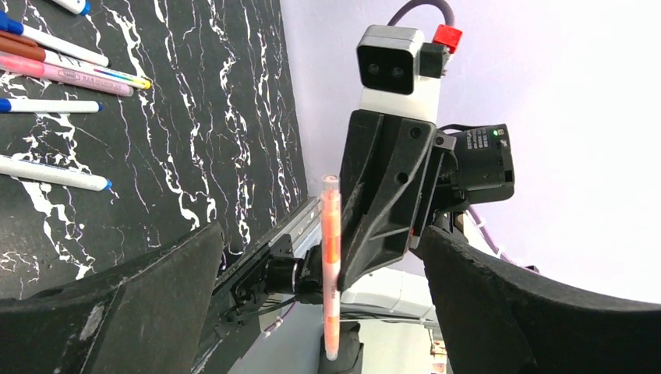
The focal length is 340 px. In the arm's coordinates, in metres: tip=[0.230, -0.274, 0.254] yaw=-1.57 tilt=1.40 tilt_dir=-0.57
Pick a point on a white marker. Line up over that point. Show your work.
White marker: pixel (17, 167)
Going straight down, the gripper lands: left of the picture
Gap right in the picture ≈ 0.016 m
Gap up in the picture ≈ 0.044 m
Picture right, in the arm's axes = (cos(yaw), sin(yaw)) = (cos(-1.57), sin(-1.57)) = (0.001, -1.000)
Picture up, in the arm's axes = (-sin(yaw), cos(yaw)) = (1.000, 0.001)
Move = gap right · picture right + gap up · picture up = 0.016 · (0.001, -1.000) + 0.044 · (1.000, 0.001) = (0.044, -0.016) m
Target = tip + move = (0.230, -0.274) + (0.044, -0.016) = (0.274, -0.290) m
Length of the move = √(0.044² + (-0.016)²) = 0.047 m
Lined up before the move (within 0.02 m)? 0.047 ≥ 0.02, so no
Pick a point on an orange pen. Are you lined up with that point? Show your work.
Orange pen: pixel (331, 202)
Going straight down, the gripper lands: left of the picture
Gap right in the picture ≈ 0.012 m
Gap up in the picture ≈ 0.014 m
Picture right, in the arm's axes = (cos(yaw), sin(yaw)) = (cos(-1.57), sin(-1.57)) = (0.001, -1.000)
Picture up, in the arm's axes = (-sin(yaw), cos(yaw)) = (1.000, 0.001)
Move = gap right · picture right + gap up · picture up = 0.012 · (0.001, -1.000) + 0.014 · (1.000, 0.001) = (0.014, -0.012) m
Target = tip + move = (0.230, -0.274) + (0.014, -0.012) = (0.244, -0.286) m
Length of the move = √(0.014² + (-0.012)²) = 0.018 m
Lined up (within 0.02 m)? 0.018 < 0.02, so yes
